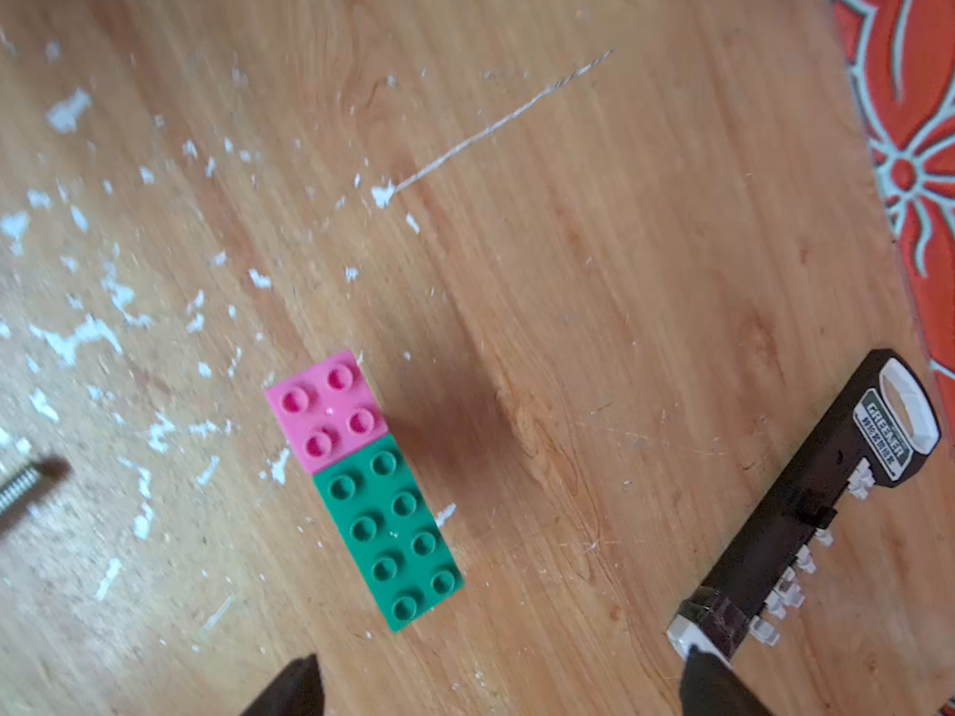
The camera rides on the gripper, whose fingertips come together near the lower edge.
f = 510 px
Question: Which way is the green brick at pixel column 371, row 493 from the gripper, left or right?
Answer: left

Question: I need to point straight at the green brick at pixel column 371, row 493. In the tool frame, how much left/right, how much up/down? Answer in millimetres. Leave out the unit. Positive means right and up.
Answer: [-50, -24]

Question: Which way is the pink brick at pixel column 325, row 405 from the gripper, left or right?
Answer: left

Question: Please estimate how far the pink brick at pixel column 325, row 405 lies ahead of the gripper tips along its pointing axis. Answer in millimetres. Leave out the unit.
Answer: 95

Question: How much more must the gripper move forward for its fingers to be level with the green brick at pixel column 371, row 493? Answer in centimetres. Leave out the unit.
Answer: 9

